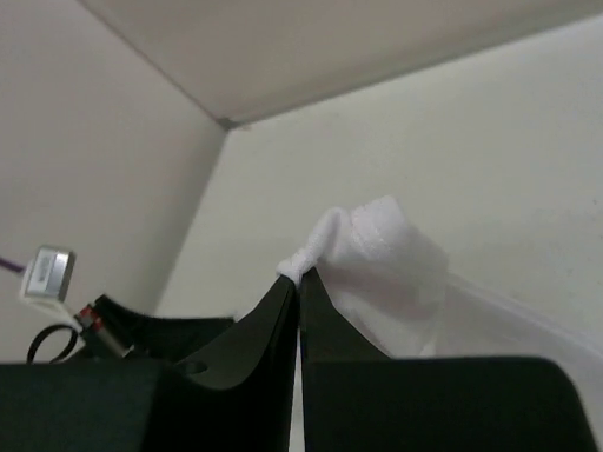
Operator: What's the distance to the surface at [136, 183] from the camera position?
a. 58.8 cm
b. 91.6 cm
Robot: b
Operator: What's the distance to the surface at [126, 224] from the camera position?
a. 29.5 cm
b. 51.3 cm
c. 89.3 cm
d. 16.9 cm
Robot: c
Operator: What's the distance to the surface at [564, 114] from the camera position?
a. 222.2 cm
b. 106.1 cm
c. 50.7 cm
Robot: c
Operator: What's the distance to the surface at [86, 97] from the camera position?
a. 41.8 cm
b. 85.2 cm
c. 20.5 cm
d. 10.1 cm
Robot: b
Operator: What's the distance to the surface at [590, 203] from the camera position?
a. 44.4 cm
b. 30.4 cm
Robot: a
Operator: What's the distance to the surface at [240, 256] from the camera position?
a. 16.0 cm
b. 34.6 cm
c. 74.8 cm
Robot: c
